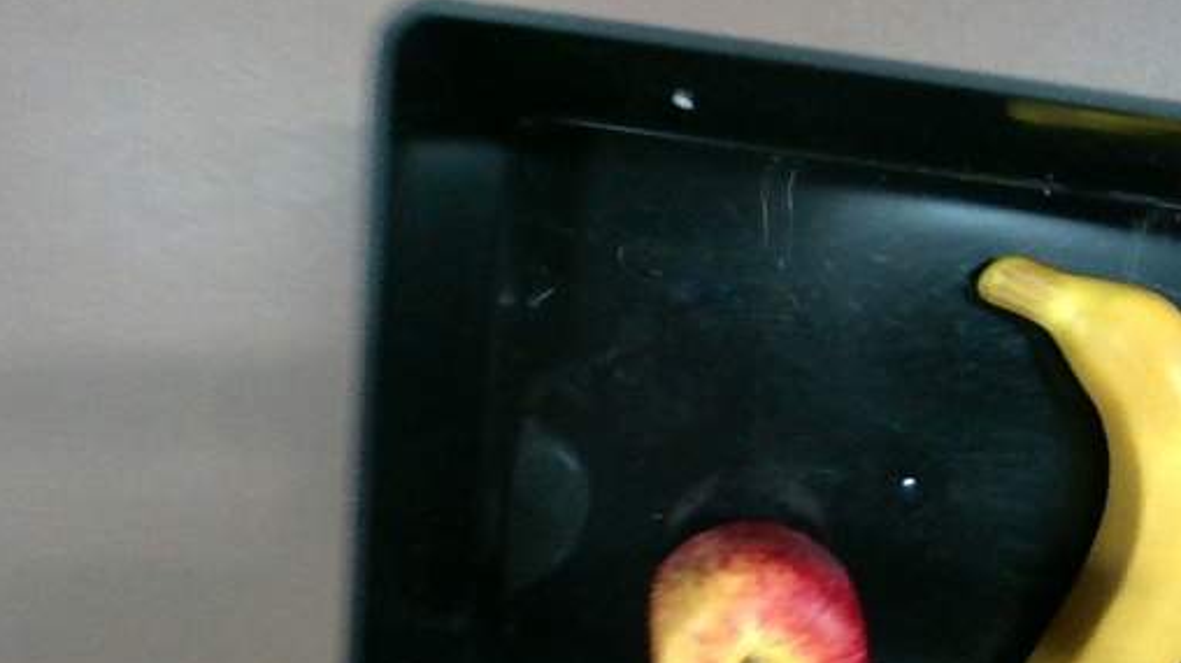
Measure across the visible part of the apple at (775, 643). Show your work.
True span ≈ 6.5 cm
Opposite edges: (649, 643), (868, 643)
Apparent span = 868 - 649 = 219 px
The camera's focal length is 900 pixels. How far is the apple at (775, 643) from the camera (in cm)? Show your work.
Depth = focal length × true span / apparent span = 900 × 6.5 / 219 = 26.7 cm
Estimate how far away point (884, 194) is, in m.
0.30
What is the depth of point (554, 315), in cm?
31.1
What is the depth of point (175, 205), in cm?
30.8
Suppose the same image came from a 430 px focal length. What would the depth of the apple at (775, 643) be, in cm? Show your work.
Depth = focal length × true span / apparent span = 430 × 6.5 / 219 = 12.8 cm
